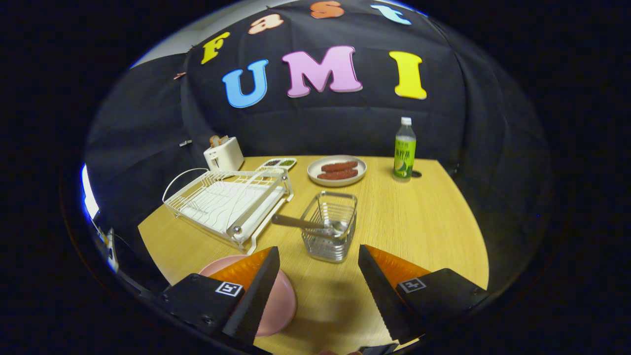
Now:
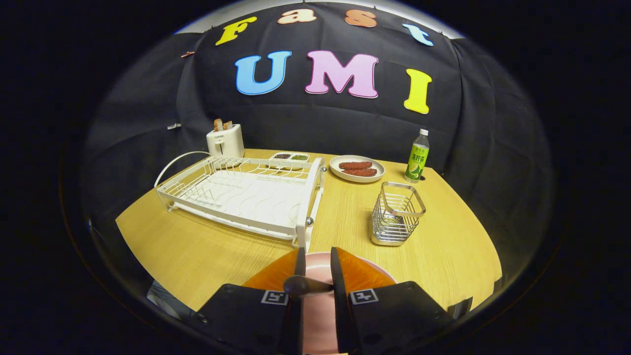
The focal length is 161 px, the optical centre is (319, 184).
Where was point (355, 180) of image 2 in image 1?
[329, 184]
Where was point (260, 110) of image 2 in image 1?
[253, 120]
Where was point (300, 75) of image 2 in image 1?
[281, 80]
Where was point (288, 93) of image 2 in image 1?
[274, 100]
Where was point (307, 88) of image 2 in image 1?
[290, 93]
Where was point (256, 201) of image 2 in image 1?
[234, 209]
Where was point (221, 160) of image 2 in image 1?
[219, 172]
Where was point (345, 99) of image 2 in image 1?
[330, 97]
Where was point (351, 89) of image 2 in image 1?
[332, 86]
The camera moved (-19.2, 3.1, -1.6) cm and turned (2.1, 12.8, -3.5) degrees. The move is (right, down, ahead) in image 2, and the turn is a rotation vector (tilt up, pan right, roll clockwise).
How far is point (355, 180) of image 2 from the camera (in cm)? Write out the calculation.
Match in image 1: (329, 184)
Lens distortion: small
Without the rotation = (329, 184) rotated by (-2.1, -12.8, 3.5) degrees = (293, 189)
Shift in x = 293 - 355 = -62 px
Pixels from centre = 293 - 319 = -26 px
Depth = (focal length * move right - pixels from centre * move ahead) / shift = (161 * (-19.2) - (-26) * (-1.6)) / (-62) = (-3091.2 - 41.6) / (-62) = -3132.8 / (-62) = 50.5 cm
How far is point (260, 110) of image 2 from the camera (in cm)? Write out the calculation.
Match in image 1: (253, 120)
Lens distortion: too large to triangulate
Depth by eye ~ 68.6 cm
